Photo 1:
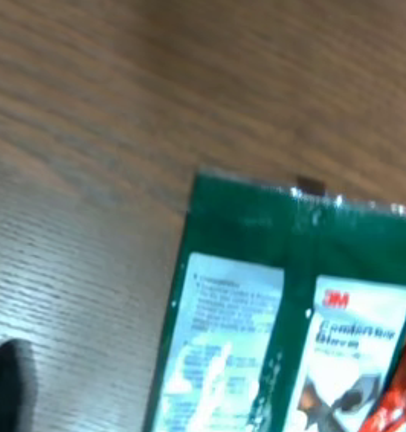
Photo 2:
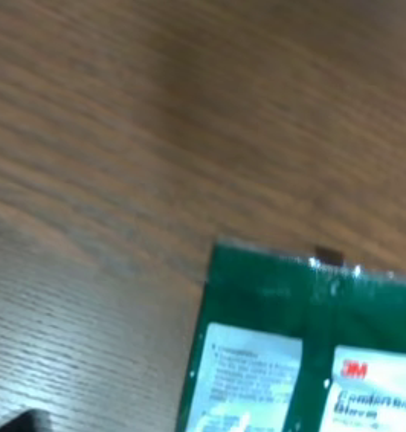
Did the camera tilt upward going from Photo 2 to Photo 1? No
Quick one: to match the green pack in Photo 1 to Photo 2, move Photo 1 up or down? Down
